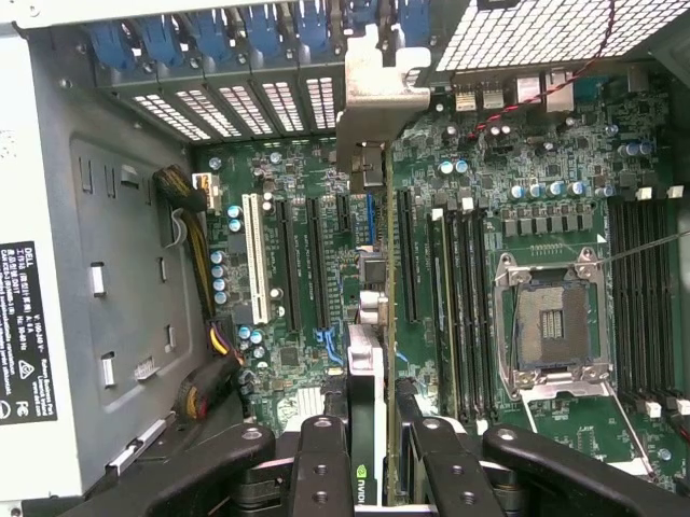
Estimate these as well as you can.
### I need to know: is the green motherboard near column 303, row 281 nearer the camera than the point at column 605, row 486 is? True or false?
False.

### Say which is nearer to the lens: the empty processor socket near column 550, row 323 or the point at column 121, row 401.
The point at column 121, row 401.

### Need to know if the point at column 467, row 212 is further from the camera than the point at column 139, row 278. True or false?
True.

